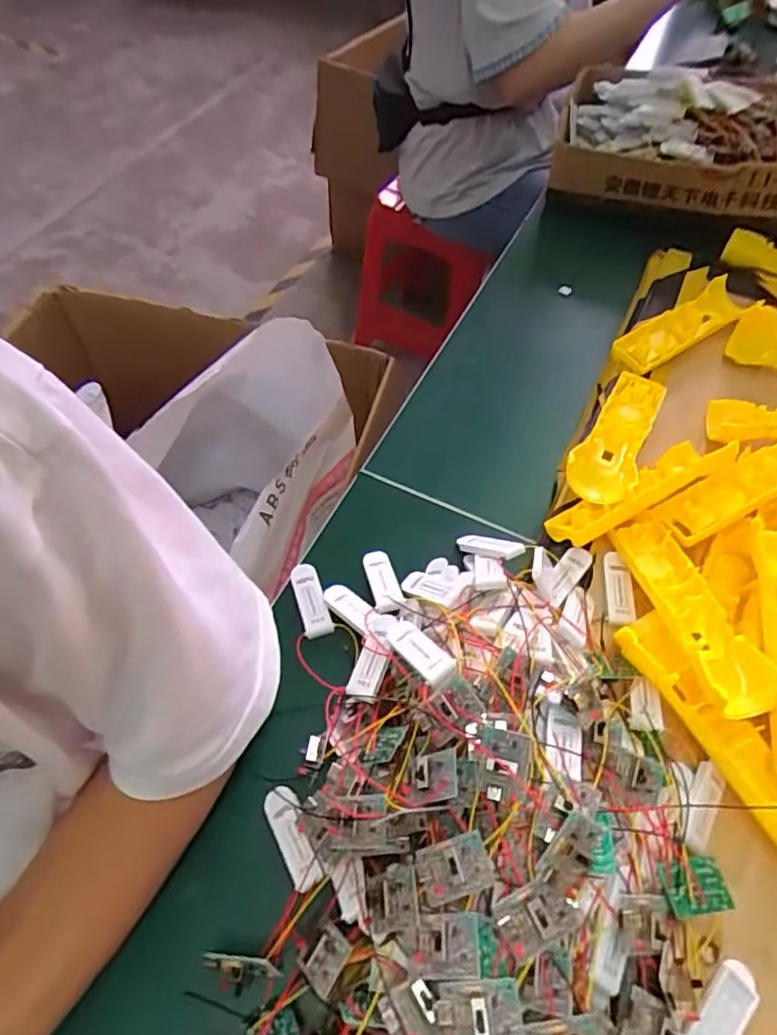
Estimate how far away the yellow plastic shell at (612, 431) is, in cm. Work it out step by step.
Edges: (633, 373), (589, 504)
Real size ≈ 11.5 cm
Size in the image = √((633 - 589)² + (504 - 373)²) = 138 px
Focal length ≈ 580 px
Depth = focal length × real size / size in the image = 580 × 11.5 / 138 = 48.3 cm
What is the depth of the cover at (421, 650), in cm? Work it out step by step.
Edges: (393, 625), (448, 680)
Real size ≈ 5.0 cm
Size in the image = √((448 - 393)² + (680 - 625)²) = 78 px
Depth = focal length × real size / size in the image = 580 × 5.0 / 78 = 37.2 cm
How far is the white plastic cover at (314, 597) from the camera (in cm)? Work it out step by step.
Edges: (301, 564), (321, 637)
Real size ≈ 5.8 cm
Size in the image = √((321 - 301)² + (637 - 564)²) = 76 px
Depth = focal length × real size / size in the image = 580 × 5.8 / 76 = 44.3 cm
